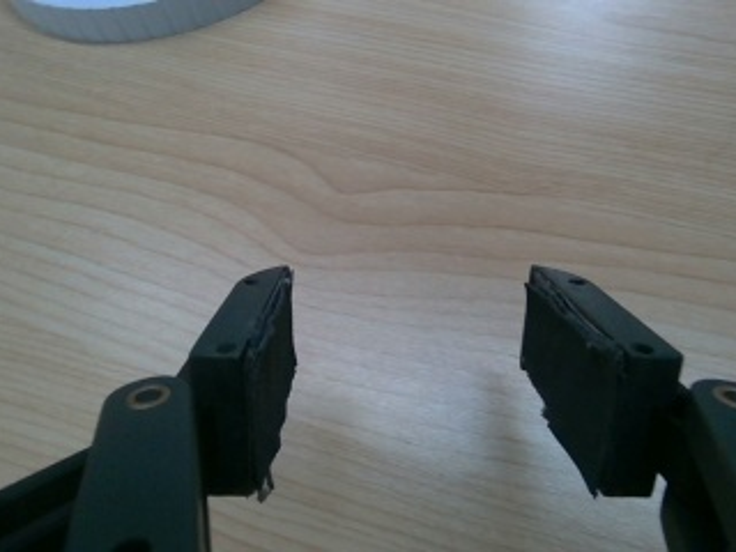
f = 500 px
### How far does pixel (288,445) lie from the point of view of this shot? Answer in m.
0.127 metres

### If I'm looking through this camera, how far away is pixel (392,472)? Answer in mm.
122 millimetres

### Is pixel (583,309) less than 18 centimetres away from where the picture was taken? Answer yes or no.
yes

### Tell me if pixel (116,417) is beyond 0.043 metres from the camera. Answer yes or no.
yes

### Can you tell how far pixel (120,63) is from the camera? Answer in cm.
20.6 centimetres

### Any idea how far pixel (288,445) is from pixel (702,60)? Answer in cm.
19.0 centimetres

